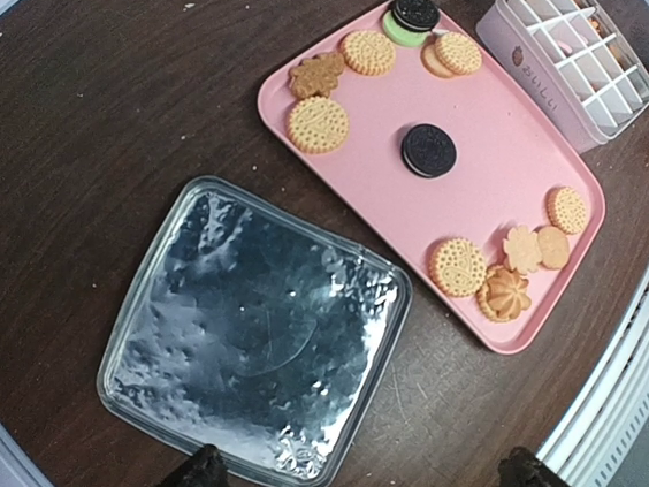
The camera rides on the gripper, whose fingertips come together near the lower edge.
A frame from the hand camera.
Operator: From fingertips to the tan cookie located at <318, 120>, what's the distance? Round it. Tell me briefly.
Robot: approx 10 inches
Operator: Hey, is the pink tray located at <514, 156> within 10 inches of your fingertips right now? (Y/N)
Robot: N
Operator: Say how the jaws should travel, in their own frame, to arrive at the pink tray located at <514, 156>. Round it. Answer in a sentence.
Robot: Move the gripper 6 inches right, 2 inches up and 11 inches forward.
